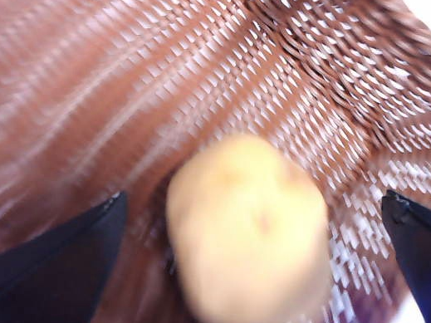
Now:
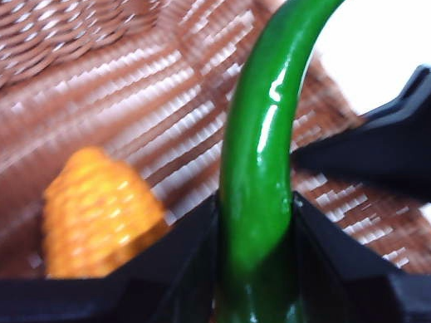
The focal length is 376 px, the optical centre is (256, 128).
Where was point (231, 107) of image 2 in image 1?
moved
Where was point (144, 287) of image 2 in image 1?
on the gripper
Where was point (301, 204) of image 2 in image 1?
on the gripper
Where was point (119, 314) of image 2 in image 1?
on the gripper
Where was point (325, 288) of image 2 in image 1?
on the gripper
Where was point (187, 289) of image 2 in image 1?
on the gripper
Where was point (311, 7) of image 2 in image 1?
out of view
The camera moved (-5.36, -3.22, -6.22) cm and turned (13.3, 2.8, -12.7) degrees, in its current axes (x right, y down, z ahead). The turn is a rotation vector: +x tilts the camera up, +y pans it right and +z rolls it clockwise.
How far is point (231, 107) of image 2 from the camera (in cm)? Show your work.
In image 1: it moved, so can't triangulate
Depth ≈ 11.5 cm
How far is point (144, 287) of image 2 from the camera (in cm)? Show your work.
In image 1: it moves with the camera, so can't triangulate
Depth ≈ 5.8 cm
